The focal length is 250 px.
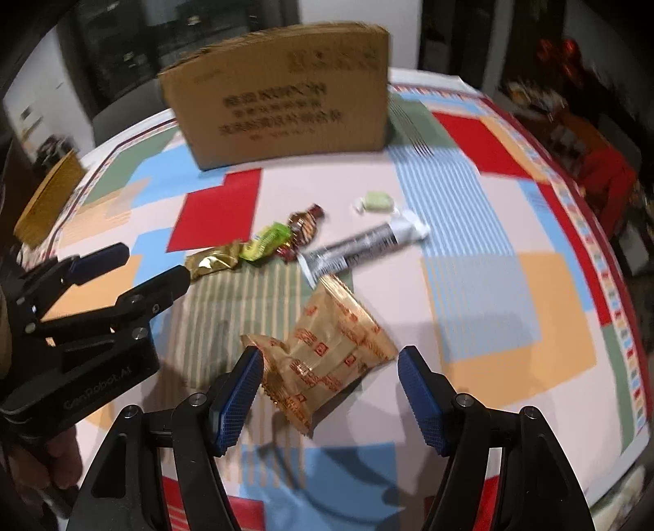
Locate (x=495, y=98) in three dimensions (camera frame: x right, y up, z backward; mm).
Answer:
(1567, 1739, -1523)

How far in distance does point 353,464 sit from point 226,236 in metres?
0.208

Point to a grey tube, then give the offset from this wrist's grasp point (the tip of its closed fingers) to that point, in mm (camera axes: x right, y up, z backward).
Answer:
(360, 245), offset (20, 62, -52)

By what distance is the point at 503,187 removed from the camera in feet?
0.757

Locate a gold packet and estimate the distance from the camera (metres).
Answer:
(215, 259), 0.194 metres

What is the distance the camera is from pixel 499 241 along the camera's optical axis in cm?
19.6

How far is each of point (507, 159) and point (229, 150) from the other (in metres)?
0.365

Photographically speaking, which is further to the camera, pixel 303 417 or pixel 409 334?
pixel 409 334

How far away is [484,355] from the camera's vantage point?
0.493 feet

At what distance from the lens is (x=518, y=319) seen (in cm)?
16.0

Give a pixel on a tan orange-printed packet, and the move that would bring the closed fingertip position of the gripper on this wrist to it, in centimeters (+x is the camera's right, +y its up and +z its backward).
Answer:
(327, 351), offset (-0.3, 0.0, 0.2)

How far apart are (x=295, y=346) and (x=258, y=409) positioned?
6.0 centimetres

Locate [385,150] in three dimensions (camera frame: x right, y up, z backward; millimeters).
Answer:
(64, 154, -263)

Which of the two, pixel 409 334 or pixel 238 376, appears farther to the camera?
pixel 409 334

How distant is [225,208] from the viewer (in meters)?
0.232

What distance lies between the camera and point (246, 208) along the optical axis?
0.752ft

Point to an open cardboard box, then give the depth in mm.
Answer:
[282,98], 194 mm

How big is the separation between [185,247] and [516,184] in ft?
1.258

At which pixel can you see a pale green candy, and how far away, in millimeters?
(375, 202), 211 millimeters

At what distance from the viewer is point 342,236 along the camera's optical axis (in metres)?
0.205

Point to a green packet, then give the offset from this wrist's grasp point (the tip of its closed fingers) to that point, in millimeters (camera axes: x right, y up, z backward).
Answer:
(268,241), offset (-49, 67, -58)

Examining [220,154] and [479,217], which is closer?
[479,217]

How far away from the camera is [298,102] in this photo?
0.654ft
